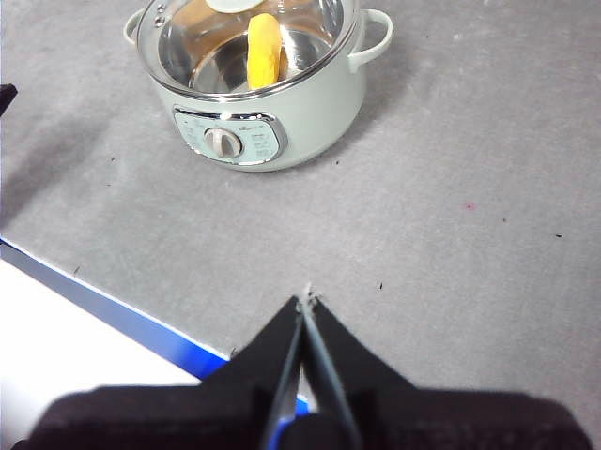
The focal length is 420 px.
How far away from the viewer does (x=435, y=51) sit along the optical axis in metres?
0.57

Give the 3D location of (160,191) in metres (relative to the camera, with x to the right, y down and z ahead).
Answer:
(-0.184, -0.040, 0.527)

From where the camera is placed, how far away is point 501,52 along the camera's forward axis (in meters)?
0.55

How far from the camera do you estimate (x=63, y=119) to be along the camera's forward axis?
0.61 metres

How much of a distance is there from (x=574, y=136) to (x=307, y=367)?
492 mm

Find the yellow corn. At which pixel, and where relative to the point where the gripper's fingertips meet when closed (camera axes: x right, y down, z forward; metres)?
(266, 50), offset (-0.049, -0.230, 0.365)

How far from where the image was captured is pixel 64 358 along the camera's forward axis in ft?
1.45

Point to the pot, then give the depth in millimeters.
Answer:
(282, 113), 420 millimeters

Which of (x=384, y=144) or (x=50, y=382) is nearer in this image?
(x=50, y=382)

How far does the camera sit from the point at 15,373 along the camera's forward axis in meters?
0.44

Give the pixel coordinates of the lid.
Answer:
(245, 42)

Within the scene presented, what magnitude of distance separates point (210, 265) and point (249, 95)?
7.46 inches

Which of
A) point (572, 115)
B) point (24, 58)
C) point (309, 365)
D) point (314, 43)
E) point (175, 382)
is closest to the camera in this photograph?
point (309, 365)

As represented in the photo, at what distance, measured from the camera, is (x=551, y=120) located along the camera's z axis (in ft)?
1.62

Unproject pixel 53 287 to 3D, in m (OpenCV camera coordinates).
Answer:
(-0.290, 0.073, 0.485)

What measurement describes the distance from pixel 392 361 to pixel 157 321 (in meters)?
0.24

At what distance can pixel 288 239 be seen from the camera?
18.55 inches

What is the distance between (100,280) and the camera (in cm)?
47.8

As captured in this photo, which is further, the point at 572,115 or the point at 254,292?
the point at 572,115

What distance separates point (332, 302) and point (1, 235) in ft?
1.39
